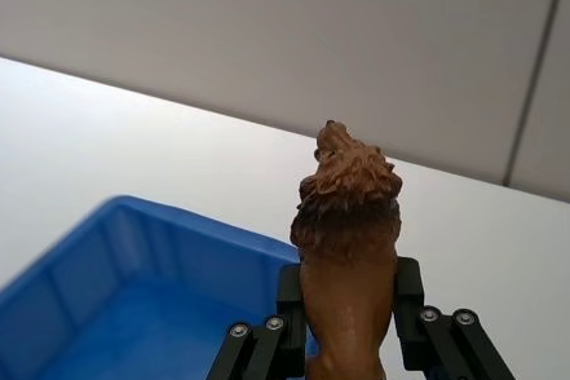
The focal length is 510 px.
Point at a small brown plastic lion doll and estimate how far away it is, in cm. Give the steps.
Location: (347, 239)
Endpoints: (300, 251), (395, 261)
Size in the image = √((395 - 300)² + (261 - 251)²) = 96 px
True size ≈ 3.0 cm
Depth = focal length × true size / size in the image = 510 × 3.0 / 96 = 15.9 cm
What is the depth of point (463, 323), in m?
0.14
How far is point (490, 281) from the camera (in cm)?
39.9
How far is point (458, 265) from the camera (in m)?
0.41
